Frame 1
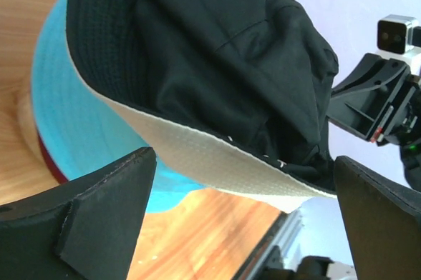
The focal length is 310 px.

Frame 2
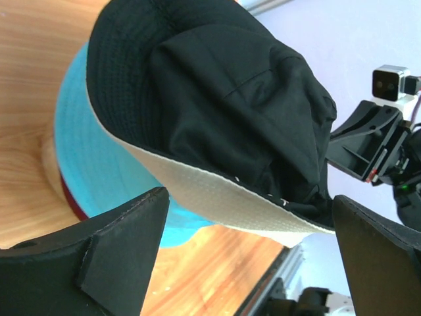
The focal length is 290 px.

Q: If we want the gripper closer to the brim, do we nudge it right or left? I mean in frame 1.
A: left
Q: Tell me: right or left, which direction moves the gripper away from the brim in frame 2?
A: right
